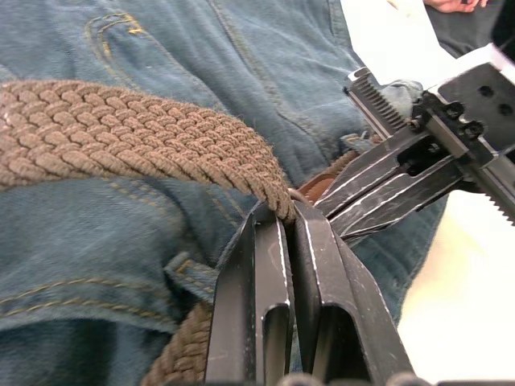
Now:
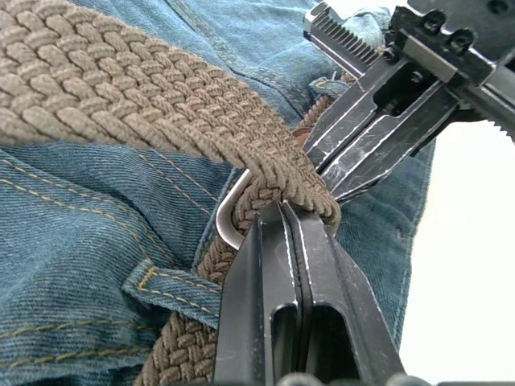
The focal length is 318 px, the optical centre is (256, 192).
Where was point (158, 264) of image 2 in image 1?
[193, 259]
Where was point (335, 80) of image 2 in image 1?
[364, 139]
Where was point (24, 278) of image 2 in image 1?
[94, 243]
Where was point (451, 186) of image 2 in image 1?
[450, 252]
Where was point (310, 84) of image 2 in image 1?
[341, 138]
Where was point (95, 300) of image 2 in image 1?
[145, 272]
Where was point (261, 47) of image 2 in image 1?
[304, 97]
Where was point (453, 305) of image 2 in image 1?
[433, 356]
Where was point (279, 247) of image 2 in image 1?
moved
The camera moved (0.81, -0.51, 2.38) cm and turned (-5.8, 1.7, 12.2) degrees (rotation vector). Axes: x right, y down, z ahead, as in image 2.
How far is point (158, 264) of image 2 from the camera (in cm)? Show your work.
Same point in image 1: (193, 259)
Lens distortion: small
Corrected for the turn = (193, 259) rotated by (5.8, -1.7, -12.2) degrees = (196, 239)
Parallax in x = 196 − 158 = 38 px
Pixels from centre = 196 − 256 = -60 px
Depth = (focal length × move right − pixels from centre × move ahead) / parallax = (318 × 0.81 − (-60) × 2.38) / 38 = (257.58 − (-142.8)) / 38 = 400.38 / 38 = 10.5 cm
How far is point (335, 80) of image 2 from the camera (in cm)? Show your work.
Same point in image 1: (364, 139)
Lens distortion: small
Corrected for the turn = (364, 139) rotated by (5.8, -1.7, -12.2) degrees = (339, 85)
Parallax in y = 85 − 80 = 5 px, too small to triangulate
Depth ≈ 18.4 cm
